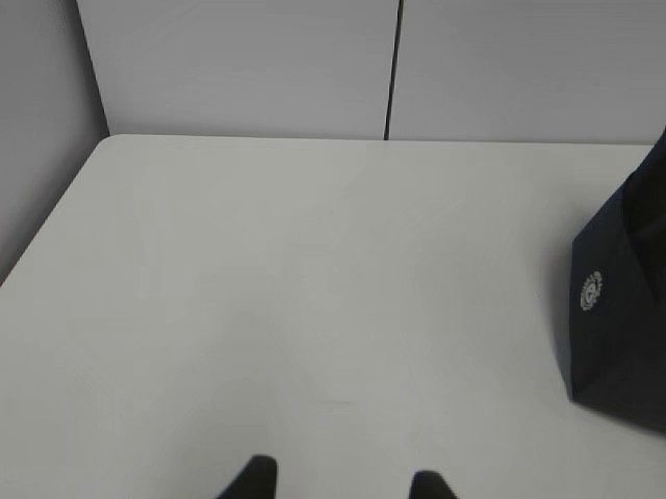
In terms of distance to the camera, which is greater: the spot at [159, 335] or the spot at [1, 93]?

spot at [1, 93]

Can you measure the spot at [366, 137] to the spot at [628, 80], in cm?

35.7

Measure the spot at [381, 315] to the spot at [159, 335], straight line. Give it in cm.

20.0

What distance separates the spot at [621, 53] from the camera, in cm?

67.2

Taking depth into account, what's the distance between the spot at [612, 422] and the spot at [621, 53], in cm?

49.5

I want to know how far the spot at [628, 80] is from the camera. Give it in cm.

69.5

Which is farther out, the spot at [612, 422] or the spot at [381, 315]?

spot at [381, 315]

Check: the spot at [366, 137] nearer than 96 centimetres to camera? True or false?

true

